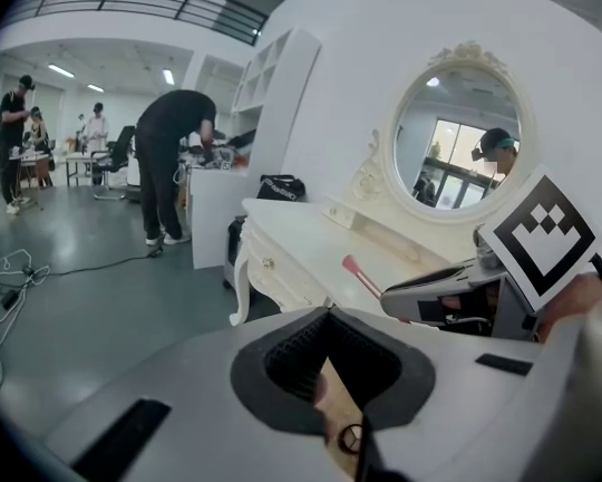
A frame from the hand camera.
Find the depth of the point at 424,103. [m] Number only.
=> 0.412
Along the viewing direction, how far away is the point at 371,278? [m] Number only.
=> 0.352
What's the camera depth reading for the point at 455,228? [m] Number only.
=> 0.392
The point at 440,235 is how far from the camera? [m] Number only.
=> 0.433
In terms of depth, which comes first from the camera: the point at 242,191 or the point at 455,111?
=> point at 455,111
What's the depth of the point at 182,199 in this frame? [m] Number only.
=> 1.856
